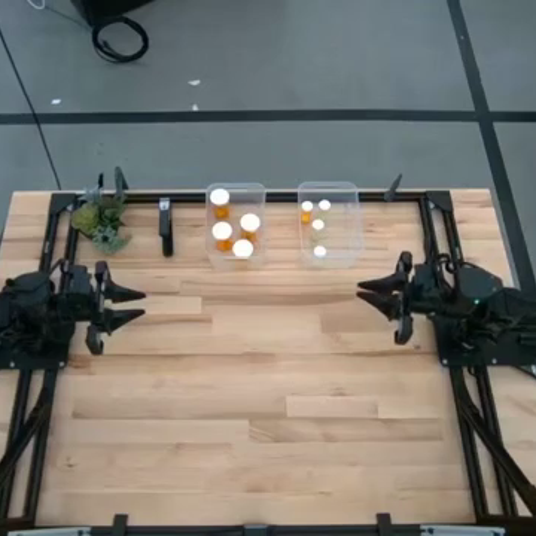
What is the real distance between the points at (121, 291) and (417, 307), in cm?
55.3
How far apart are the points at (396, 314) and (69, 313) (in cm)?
59.9
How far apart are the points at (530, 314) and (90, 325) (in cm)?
78.5
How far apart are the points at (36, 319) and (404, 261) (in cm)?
69.3
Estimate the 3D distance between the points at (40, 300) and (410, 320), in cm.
63.6
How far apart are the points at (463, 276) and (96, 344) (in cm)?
63.9
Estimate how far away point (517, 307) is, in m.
0.845
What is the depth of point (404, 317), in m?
0.830
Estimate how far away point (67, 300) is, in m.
0.868
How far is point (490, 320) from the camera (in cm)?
83.2
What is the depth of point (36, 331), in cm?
91.2
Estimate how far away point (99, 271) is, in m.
0.905
